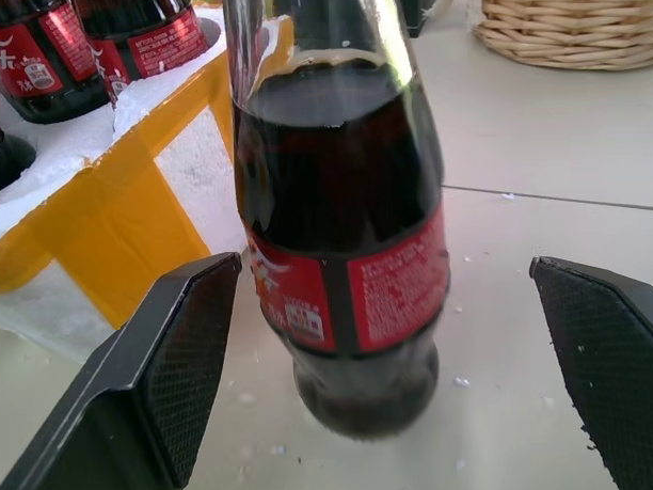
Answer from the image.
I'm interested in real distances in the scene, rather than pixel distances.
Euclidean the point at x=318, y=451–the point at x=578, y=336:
4 inches.
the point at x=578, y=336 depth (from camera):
3 inches.
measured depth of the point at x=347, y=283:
4 inches.
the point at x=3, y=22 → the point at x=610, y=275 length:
10 inches.
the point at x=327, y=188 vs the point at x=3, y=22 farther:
The point at x=3, y=22.
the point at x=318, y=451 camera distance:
6 inches.
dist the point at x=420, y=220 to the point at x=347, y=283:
1 inch.
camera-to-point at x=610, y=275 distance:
3 inches.
